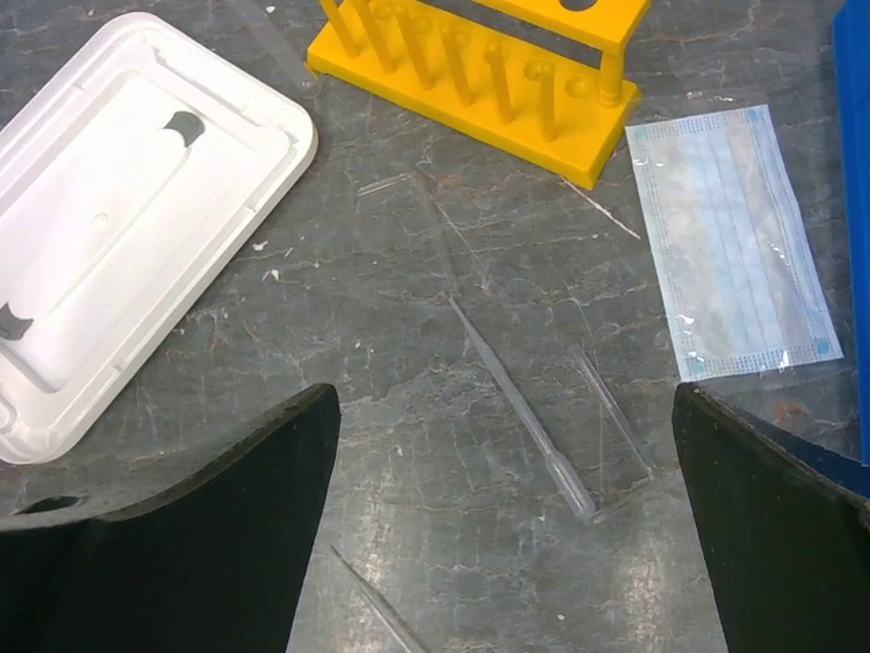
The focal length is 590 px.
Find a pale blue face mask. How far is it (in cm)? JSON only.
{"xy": [748, 316], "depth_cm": 34.8}
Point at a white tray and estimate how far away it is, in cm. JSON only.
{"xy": [99, 214], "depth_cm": 42.0}
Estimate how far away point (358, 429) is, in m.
0.359
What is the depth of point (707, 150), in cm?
37.9
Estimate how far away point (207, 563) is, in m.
0.085
